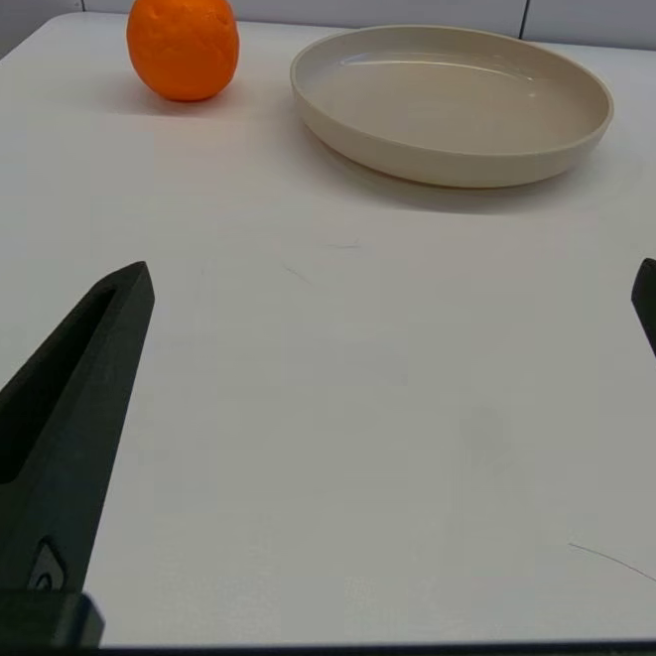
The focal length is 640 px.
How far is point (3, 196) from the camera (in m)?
0.354
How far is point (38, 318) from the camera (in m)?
0.283
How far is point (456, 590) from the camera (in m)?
0.201
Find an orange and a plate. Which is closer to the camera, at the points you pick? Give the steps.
Orange: at (183, 32), depth ~ 40.5 cm
Plate: at (452, 106), depth ~ 45.3 cm
Depths: 40.5 < 45.3
Closer: orange
